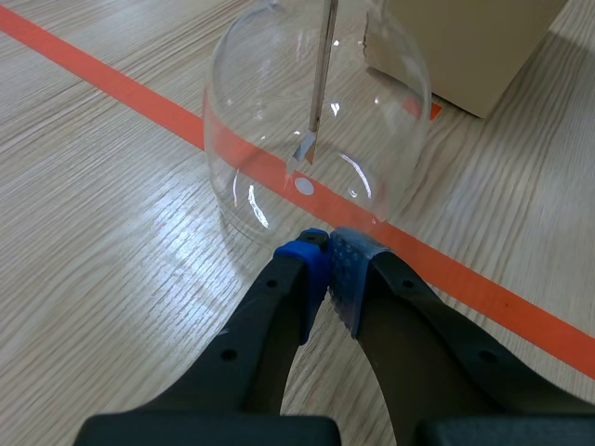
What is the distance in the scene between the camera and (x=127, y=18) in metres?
0.279

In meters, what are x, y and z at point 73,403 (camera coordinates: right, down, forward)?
(-0.085, 0.065, 0.135)

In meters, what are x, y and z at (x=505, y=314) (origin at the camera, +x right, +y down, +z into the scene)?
(0.097, 0.040, 0.172)

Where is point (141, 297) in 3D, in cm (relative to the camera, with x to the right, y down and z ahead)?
(-7.0, 3.0, 16.0)

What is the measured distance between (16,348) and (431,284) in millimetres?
181

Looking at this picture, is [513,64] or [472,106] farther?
[472,106]

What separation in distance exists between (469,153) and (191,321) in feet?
0.636

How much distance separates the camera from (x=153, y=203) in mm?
187

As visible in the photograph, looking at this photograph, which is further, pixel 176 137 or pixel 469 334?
pixel 176 137

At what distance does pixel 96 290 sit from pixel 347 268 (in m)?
0.116

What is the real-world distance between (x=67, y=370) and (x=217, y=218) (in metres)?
0.090

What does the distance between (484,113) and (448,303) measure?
14.7 cm

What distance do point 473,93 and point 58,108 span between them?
263 mm

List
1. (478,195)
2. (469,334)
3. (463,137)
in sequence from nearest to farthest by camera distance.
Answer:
(469,334), (478,195), (463,137)

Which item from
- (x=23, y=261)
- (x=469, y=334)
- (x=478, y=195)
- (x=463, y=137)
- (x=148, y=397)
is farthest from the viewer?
(x=463, y=137)

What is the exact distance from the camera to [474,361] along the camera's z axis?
0.208 ft

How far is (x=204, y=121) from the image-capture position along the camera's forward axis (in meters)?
0.219

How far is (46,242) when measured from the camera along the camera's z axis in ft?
0.557

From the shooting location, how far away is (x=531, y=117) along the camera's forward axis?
10.19 inches

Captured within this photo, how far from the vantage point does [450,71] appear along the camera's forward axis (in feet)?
0.787

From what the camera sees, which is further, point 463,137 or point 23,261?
point 463,137

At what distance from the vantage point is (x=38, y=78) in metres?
0.232

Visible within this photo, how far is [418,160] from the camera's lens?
225 millimetres
